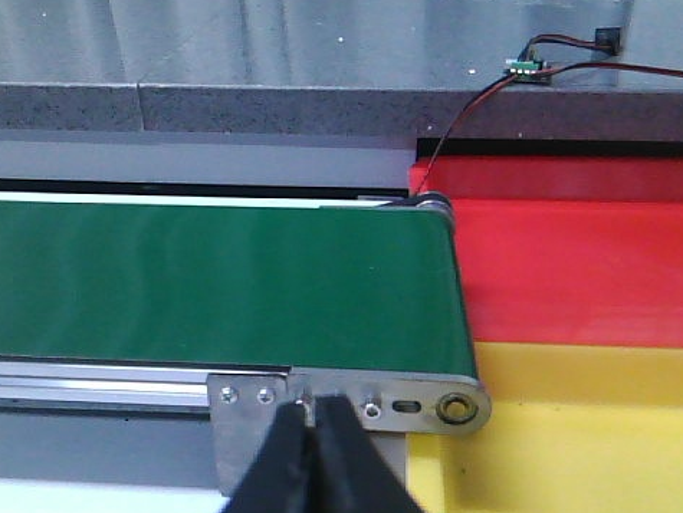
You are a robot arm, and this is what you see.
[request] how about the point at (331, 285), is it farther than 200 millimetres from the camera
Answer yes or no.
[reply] Yes.
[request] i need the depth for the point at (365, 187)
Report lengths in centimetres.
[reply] 60
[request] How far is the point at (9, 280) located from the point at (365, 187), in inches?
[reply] 13
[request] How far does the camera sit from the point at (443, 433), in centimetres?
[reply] 29
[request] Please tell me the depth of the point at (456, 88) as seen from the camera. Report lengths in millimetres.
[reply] 540
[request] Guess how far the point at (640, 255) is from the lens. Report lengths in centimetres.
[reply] 50
